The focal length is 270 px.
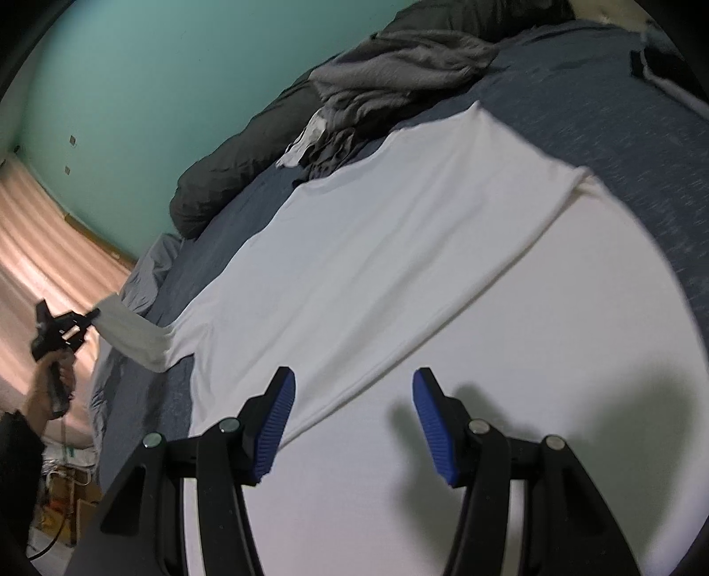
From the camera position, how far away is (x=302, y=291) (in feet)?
0.817

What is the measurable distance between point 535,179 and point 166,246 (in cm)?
134.9

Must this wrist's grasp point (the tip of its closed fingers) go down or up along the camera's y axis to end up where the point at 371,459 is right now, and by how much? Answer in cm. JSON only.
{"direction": "down", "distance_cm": 4.7}

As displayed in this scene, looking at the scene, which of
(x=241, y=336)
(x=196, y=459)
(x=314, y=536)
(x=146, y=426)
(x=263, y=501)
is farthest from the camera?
(x=146, y=426)

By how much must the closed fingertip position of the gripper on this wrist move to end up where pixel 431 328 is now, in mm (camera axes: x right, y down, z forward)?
(42, -22, 19)

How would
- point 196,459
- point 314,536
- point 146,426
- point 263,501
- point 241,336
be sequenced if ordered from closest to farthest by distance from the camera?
point 196,459 → point 314,536 → point 263,501 → point 241,336 → point 146,426

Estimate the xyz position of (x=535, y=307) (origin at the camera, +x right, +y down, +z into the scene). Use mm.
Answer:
(92, 2, 116)

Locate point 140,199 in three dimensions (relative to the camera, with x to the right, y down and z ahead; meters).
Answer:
(-1.112, -0.544, 1.015)

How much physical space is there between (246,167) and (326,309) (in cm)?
70.1

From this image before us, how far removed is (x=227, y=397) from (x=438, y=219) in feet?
0.812

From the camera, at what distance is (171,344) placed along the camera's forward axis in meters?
0.417

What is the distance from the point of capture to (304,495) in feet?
0.446

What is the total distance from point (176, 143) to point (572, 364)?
1.340m

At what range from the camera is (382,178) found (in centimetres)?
27.7

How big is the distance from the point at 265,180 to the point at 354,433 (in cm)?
68.4

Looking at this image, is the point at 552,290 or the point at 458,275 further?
the point at 458,275

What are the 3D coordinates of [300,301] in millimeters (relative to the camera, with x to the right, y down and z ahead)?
(-48, -2, 242)

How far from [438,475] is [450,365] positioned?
0.056 meters

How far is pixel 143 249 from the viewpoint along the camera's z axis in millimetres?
1277

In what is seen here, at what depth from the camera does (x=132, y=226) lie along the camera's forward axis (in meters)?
1.136

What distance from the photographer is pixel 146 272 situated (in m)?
0.958

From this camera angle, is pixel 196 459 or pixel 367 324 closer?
pixel 196 459

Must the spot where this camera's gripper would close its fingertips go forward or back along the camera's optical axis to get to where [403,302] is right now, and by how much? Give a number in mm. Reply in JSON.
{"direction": "forward", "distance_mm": 39}

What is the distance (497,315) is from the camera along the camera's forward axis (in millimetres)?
129

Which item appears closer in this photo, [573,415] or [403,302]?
[573,415]

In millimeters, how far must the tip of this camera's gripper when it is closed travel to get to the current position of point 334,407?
44

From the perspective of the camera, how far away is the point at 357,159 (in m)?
0.370
